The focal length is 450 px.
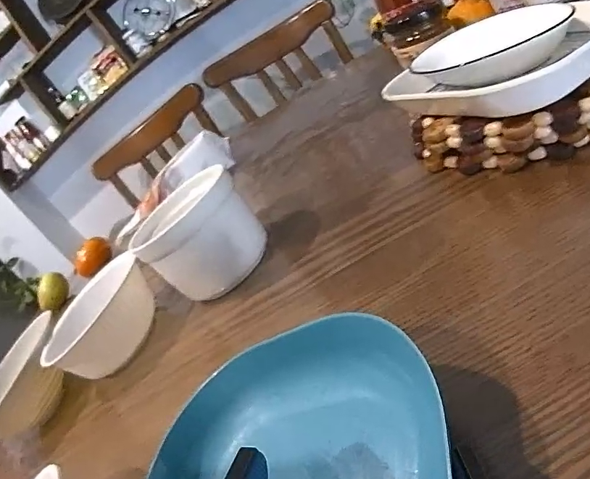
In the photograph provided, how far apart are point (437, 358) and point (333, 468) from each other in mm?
53

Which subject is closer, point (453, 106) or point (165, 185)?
point (453, 106)

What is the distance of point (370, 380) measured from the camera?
139mm

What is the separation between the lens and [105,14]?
123.9 centimetres

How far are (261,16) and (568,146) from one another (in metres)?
1.37

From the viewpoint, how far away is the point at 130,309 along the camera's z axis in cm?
29.6

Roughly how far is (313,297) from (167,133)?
1221mm

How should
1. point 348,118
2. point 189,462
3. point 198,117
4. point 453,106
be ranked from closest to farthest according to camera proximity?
1. point 189,462
2. point 453,106
3. point 348,118
4. point 198,117

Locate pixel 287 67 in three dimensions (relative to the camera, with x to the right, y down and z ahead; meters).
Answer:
(-0.035, -0.527, 1.296)

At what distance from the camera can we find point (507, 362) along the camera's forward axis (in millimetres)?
128

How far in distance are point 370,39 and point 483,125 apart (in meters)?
1.36

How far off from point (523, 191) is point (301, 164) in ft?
0.79

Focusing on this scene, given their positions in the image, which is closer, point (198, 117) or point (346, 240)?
point (346, 240)

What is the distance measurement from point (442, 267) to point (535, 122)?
8.6cm

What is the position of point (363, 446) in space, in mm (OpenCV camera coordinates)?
(21, 63, 126)

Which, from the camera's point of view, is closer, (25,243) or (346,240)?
(346,240)

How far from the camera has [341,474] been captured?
12.4 cm

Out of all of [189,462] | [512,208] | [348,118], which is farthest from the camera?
[348,118]

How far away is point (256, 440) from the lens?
0.517 feet

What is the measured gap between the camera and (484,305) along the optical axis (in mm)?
153

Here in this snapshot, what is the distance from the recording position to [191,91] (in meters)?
1.26

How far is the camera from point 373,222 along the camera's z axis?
247 mm

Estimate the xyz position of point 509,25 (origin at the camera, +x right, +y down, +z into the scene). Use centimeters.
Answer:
(13.1, -15.0, 24.9)
